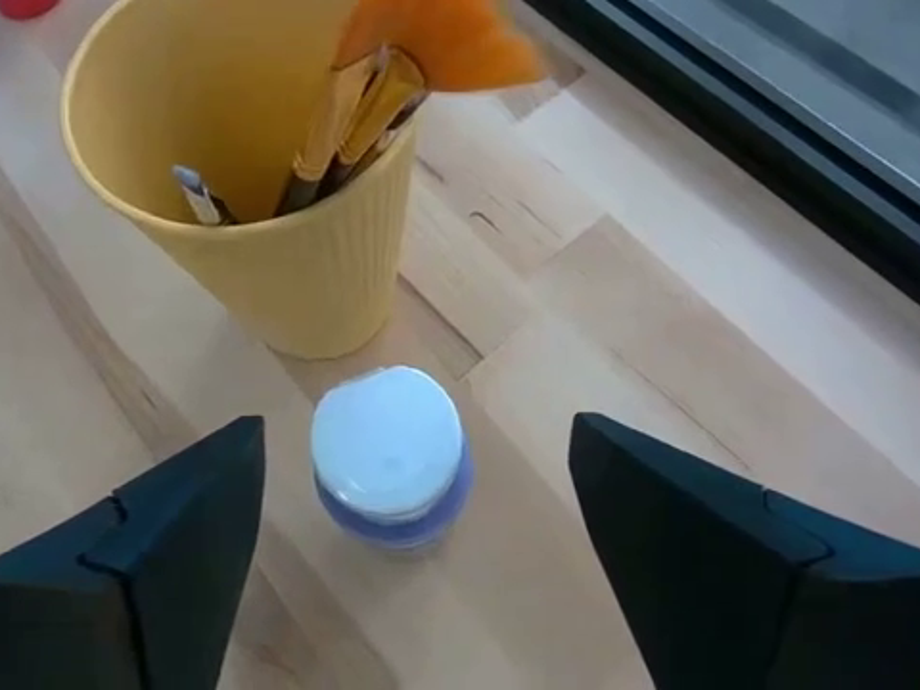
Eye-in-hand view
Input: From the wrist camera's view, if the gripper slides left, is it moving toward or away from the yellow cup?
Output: Toward
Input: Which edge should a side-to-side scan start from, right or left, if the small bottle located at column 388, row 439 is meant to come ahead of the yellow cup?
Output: Right
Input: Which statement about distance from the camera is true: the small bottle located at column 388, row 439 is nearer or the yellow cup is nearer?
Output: The small bottle is nearer
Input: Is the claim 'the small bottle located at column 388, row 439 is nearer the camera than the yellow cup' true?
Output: Yes
